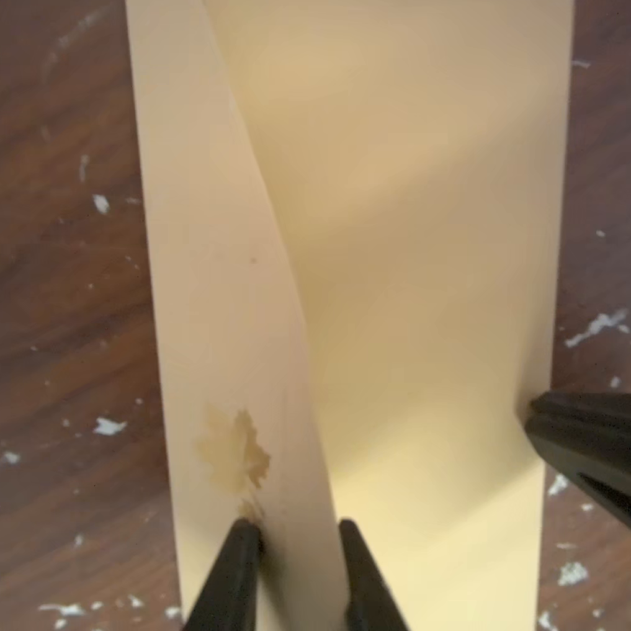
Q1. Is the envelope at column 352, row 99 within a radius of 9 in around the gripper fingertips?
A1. Yes.

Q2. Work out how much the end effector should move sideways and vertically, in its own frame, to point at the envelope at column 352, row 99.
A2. Right by 0.6 in, up by 3.1 in.

